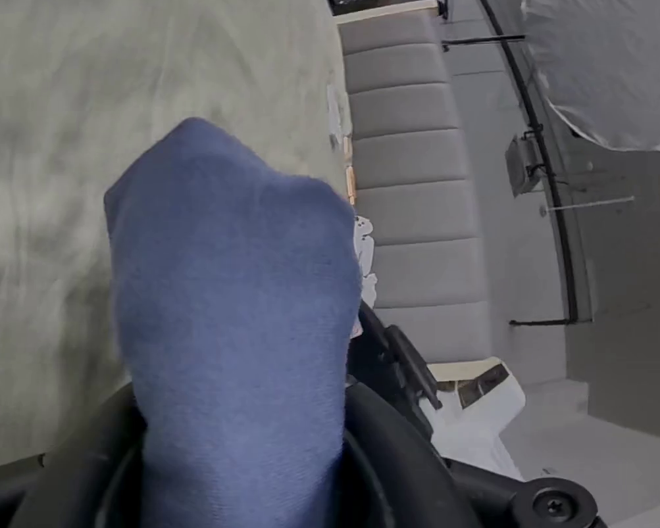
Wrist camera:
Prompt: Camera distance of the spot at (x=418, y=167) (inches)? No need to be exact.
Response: ~40 inches.

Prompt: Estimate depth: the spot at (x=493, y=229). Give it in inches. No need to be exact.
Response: ~281 inches.

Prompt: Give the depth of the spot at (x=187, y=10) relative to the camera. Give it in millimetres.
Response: ~206 millimetres.

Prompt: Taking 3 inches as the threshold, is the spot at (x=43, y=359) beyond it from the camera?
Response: Yes.

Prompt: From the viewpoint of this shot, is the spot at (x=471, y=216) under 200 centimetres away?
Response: Yes.

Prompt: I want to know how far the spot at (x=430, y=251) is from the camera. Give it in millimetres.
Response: ~963 millimetres.

